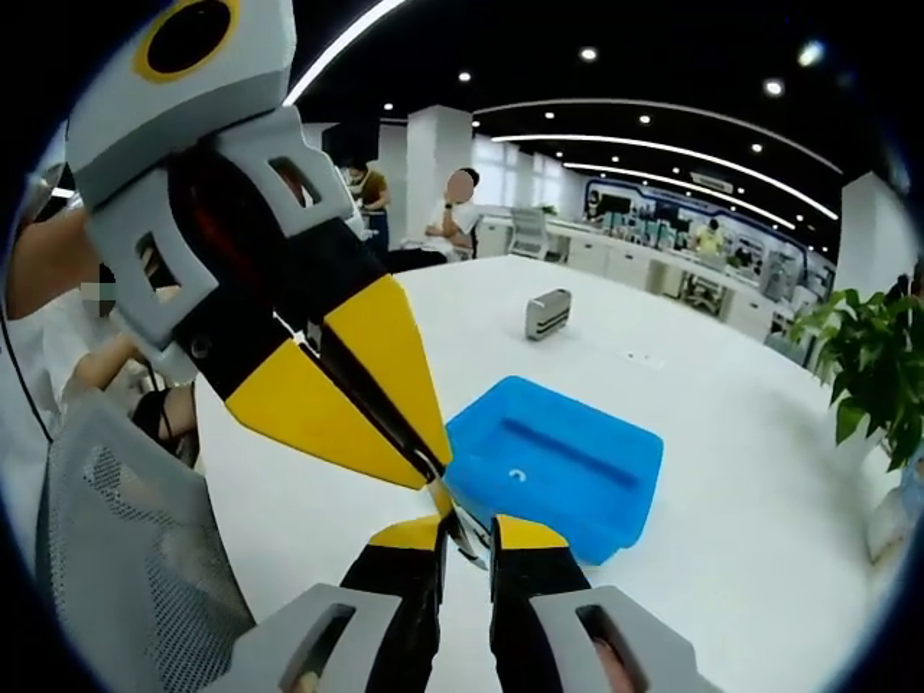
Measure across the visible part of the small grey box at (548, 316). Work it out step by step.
Actual span ≈ 7.2 cm
Edges: (548, 292), (548, 334)
Span in the image = 334 − 292 = 42 px
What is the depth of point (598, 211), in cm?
409.3
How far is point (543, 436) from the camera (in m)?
0.295
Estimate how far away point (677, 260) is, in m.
2.052
